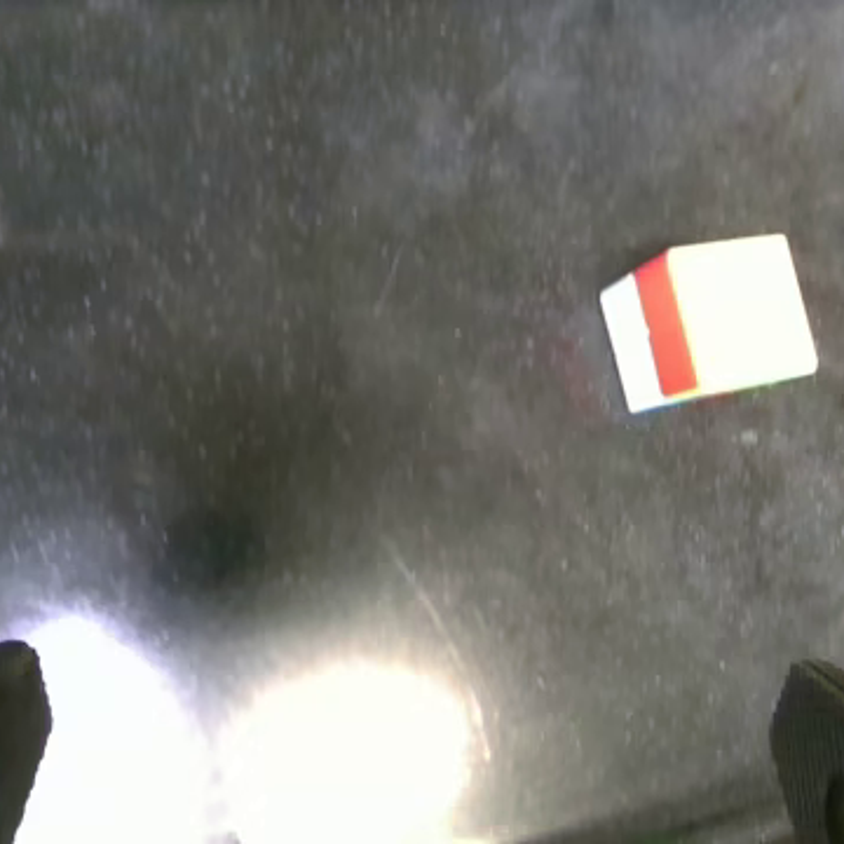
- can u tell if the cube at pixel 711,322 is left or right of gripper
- Pretty sure it's right.
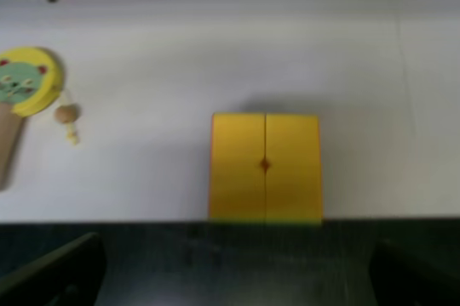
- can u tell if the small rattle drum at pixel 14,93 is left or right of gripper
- Pretty sure it's left.
